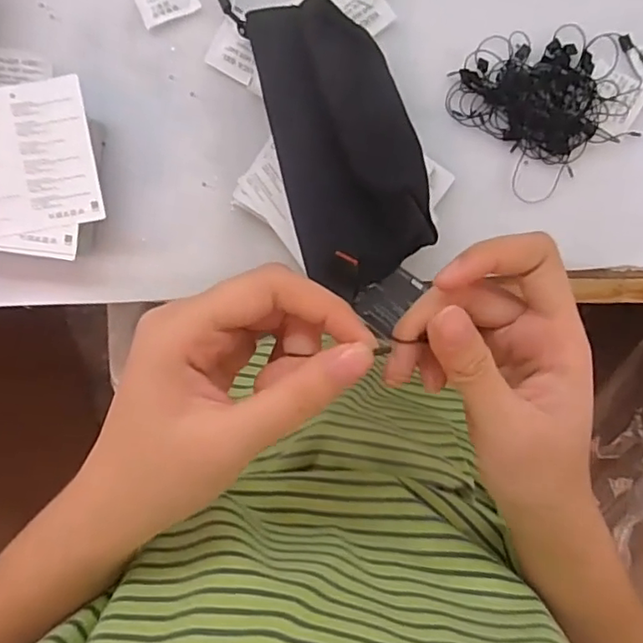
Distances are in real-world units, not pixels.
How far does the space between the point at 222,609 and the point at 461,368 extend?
0.435ft

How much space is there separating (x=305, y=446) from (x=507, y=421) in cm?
15.5

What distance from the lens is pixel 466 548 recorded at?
0.981 feet

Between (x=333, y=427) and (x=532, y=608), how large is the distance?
13.6cm

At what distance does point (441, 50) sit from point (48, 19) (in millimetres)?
261

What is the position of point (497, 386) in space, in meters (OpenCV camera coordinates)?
(0.065, 0.024, 0.209)

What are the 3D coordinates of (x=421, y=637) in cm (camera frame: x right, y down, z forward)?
(4.3, 13.2, 24.9)

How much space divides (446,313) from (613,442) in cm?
56.5

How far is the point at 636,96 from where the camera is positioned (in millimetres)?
359

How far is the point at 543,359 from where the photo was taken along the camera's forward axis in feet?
0.709

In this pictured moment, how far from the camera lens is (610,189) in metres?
0.375

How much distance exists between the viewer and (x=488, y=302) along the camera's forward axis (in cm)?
22.2

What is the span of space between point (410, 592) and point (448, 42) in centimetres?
32.7

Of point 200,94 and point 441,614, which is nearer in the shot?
point 441,614

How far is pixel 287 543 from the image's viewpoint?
0.919ft

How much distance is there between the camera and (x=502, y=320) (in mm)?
225

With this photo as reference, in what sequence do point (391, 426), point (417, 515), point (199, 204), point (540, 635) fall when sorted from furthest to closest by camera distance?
point (199, 204) > point (391, 426) > point (417, 515) > point (540, 635)

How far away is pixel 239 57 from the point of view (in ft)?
1.252

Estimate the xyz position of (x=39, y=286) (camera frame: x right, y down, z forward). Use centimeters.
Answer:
(-19.2, -2.6, 42.8)

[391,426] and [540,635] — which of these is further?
[391,426]

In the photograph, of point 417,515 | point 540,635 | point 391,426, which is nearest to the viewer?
point 540,635

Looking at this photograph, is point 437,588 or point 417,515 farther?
point 417,515

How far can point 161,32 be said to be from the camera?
390mm
